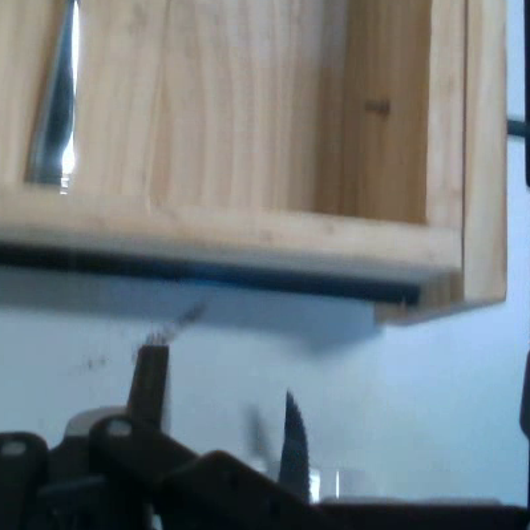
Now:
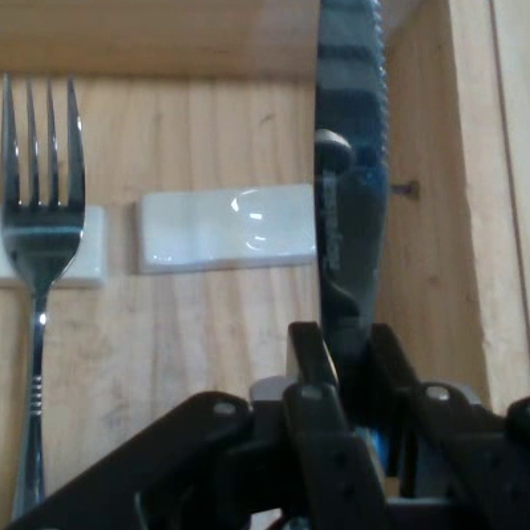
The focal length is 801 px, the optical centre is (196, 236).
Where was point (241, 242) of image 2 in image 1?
out of view
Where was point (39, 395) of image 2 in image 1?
out of view
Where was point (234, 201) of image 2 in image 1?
out of view
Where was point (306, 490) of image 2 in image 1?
on the gripper
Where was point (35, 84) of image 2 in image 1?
out of view
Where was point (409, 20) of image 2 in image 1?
out of view
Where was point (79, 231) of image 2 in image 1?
out of view
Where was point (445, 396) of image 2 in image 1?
on the gripper
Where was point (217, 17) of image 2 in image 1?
out of view
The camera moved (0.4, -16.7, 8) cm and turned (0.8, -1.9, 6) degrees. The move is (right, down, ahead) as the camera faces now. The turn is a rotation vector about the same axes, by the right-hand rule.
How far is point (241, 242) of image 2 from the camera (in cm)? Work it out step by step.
Match in image 1: out of view, so can't triangulate
Estimated depth ~ 32.6 cm
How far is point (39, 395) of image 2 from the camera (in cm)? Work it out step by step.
Match in image 1: out of view, so can't triangulate
Estimated depth ~ 30.7 cm
